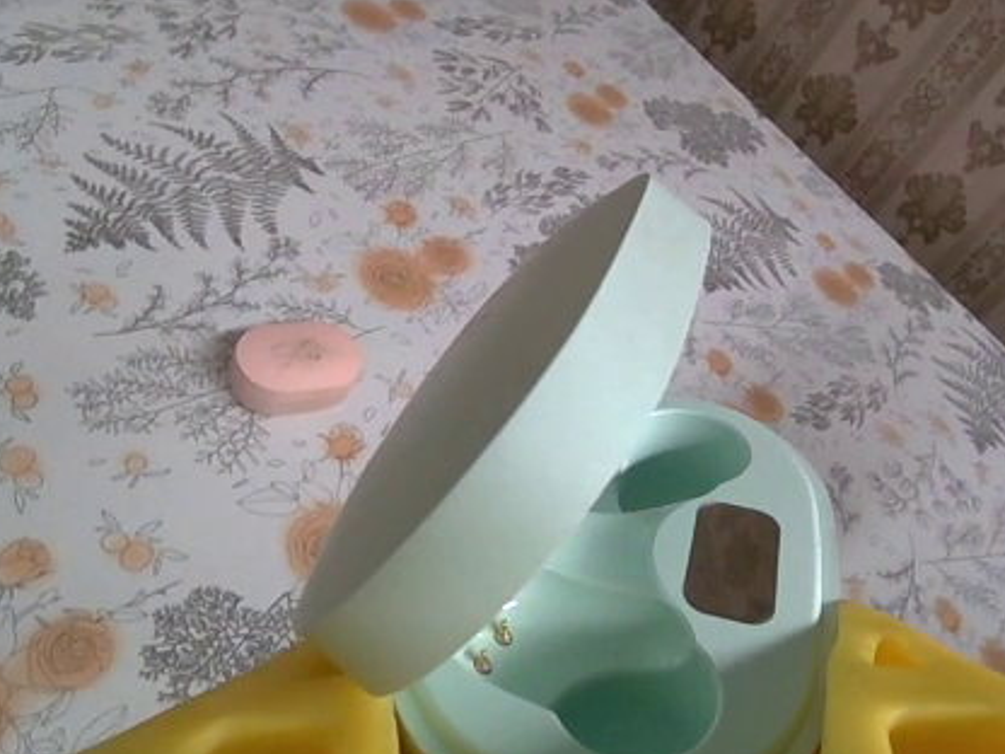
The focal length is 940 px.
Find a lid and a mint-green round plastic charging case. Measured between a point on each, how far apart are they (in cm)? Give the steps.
Lid: at (527, 414), depth ≈ 6.3 cm
Mint-green round plastic charging case: at (583, 566), depth ≈ 8.6 cm
Gap in the image plane ≈ 1.7 cm
Depth gap = 8.6 - 6.3 = 2.3 cm
Straight-line distance = √(gap in the image plane² + depth gap²) = √(1.7² + 2.3²) = 2.9 cm
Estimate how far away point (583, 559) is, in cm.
8.7
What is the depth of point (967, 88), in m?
0.824
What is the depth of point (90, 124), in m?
0.503
